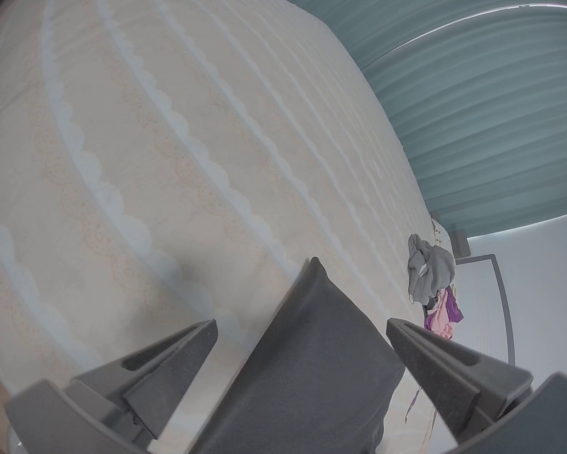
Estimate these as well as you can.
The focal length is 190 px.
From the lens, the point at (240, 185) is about 16.2 cm away.
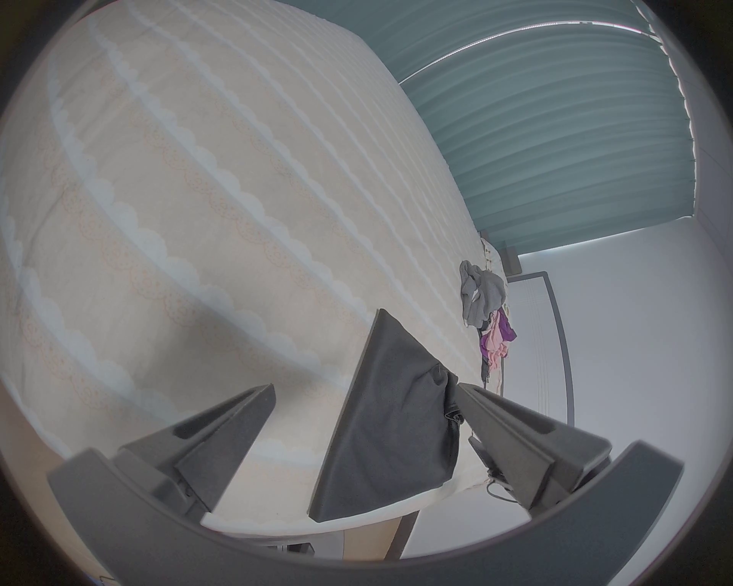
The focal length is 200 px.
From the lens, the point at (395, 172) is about 35.9 cm away.
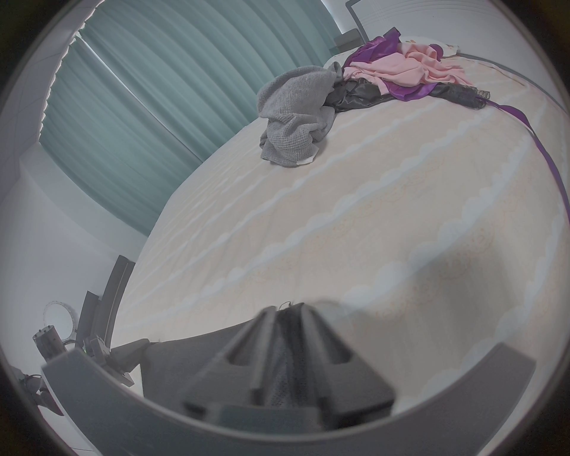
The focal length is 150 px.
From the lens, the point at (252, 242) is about 18.2 cm away.
